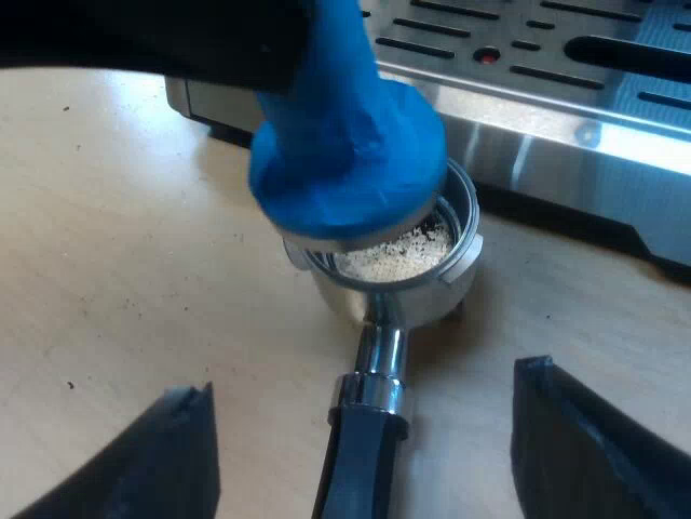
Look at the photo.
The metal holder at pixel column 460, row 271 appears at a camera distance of 20.0 cm.
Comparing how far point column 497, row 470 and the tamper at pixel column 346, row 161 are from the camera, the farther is point column 497, row 470.
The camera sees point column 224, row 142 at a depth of 34.7 cm.
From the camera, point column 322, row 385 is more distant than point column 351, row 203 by 9.5 cm.
